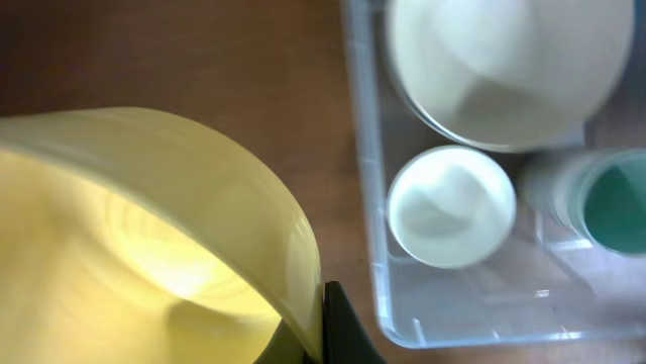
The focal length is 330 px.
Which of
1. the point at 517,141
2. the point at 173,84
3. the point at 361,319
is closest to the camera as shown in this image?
the point at 517,141

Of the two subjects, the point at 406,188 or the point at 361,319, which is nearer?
the point at 406,188

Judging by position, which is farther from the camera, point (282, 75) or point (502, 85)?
point (282, 75)

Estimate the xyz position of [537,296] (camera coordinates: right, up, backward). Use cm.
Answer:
(25.2, -13.4, -38.3)

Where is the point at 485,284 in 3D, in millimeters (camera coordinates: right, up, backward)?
(190, -120, -386)

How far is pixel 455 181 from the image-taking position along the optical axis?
0.35m

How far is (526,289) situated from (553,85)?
0.759 feet

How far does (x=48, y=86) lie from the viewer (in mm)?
393

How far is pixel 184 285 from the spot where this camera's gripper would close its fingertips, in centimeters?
7.0

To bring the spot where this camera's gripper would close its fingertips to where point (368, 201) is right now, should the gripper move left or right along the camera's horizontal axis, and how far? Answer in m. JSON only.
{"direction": "right", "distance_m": 0.053}

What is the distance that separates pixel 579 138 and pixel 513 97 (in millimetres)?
98

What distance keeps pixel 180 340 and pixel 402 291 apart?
0.31 m

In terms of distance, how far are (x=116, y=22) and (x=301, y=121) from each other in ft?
0.80

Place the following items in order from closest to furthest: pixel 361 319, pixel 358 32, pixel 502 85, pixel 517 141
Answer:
pixel 517 141 < pixel 502 85 < pixel 358 32 < pixel 361 319

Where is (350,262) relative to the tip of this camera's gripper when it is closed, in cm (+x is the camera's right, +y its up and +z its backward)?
(3.3, -6.2, -30.0)

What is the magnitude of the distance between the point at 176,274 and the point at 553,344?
45.3cm

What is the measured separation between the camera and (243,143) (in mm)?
383

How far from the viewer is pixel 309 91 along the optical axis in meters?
0.37

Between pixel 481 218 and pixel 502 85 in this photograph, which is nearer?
pixel 502 85

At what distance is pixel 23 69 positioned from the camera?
1.286 ft

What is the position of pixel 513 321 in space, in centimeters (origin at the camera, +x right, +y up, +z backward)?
(22.7, -16.5, -39.0)

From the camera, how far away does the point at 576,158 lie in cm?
29.3

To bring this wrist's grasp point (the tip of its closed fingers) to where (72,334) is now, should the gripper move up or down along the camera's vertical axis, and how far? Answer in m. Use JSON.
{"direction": "down", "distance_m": 0.021}

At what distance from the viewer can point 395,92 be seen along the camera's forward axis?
1.183 ft

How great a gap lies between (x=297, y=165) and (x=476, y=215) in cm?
20.8

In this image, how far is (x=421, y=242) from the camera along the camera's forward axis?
0.35 meters

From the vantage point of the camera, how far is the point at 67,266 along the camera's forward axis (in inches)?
4.70
